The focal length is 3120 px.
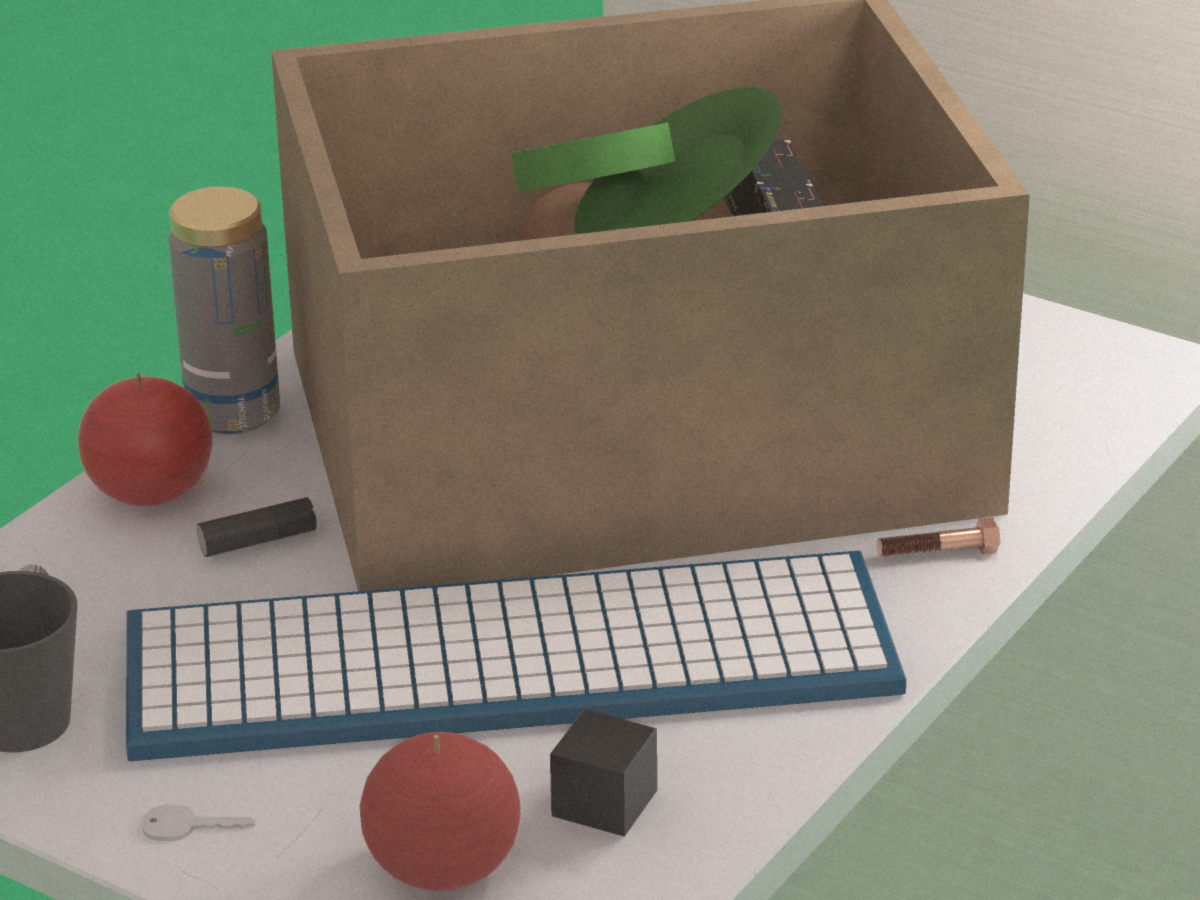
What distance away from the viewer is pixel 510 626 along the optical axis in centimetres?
178.6

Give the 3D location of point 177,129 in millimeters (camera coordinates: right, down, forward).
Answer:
(-605, -459, 4467)

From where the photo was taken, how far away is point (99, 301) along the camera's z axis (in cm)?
404.3

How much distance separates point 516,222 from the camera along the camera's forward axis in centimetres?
205.8

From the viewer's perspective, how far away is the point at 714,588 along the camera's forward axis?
1.82 m

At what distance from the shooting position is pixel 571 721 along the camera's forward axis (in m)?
1.73

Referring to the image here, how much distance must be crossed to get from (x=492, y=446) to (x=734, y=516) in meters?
0.16

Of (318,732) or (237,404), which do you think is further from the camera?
(237,404)

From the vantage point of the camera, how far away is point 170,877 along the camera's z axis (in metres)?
1.63

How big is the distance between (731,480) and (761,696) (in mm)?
164

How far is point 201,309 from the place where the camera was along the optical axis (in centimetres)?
194.6

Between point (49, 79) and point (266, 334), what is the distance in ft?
9.02

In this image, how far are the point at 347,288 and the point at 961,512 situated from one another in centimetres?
41.9

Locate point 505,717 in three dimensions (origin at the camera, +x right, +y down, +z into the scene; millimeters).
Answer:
(-52, 148, 1725)

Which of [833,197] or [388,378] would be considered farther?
[833,197]

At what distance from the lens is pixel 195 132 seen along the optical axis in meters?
4.46

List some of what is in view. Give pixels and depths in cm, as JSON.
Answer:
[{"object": "keyboard", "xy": [504, 654], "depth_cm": 176.3}]

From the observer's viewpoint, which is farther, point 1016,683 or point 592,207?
point 1016,683
